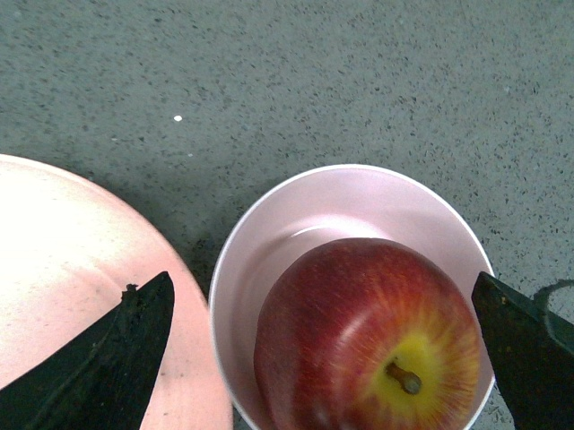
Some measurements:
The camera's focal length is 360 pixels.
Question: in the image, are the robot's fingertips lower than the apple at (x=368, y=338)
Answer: No.

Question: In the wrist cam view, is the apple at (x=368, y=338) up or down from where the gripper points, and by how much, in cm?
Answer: Down: 1.4 centimeters.

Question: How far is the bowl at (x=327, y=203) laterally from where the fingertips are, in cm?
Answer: Right: 1.0 centimeters.

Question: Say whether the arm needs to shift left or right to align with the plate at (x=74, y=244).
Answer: Left.

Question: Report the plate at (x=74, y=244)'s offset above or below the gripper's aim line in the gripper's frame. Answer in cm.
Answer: Down: 2.3 centimeters.

